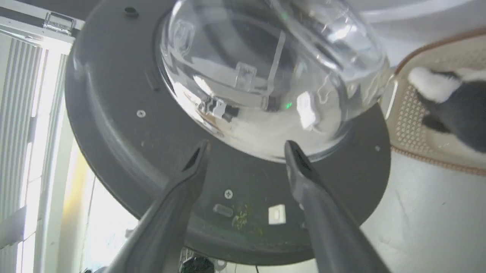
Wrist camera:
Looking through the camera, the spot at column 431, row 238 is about 40.0 cm away.
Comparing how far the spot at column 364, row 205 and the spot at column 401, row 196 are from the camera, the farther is the spot at column 401, row 196.
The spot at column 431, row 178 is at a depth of 42.8 cm.
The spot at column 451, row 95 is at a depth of 33.2 cm.
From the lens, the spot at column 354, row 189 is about 21.8 cm away.
